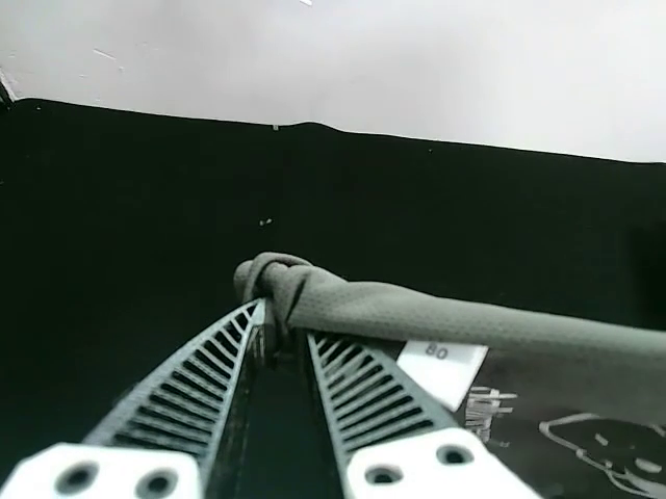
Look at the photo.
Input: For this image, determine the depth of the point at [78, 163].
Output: The depth is 542 mm.
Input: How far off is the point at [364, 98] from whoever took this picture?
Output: The point at [364, 98] sits about 554 mm away.
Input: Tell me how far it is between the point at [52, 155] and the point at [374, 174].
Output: Just about 375 mm.
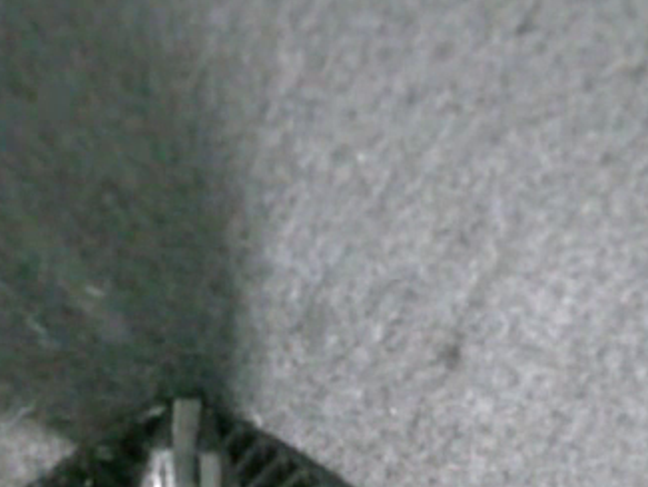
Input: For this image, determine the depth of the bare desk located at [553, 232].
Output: The depth is 141 mm.
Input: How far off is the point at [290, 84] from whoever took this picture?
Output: The point at [290, 84] sits about 130 mm away.
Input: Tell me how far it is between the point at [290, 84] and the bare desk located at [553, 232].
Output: Just about 46 mm.
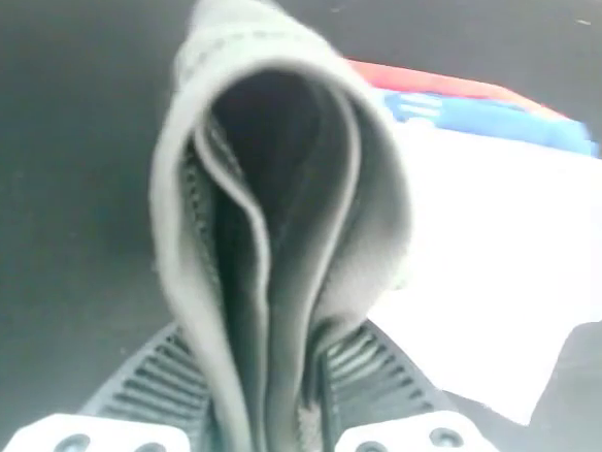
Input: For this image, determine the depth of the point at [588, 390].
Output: The depth is 332 mm.
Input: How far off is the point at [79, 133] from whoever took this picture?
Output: The point at [79, 133] sits about 309 mm away.
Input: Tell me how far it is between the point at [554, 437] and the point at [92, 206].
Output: Just about 344 mm.
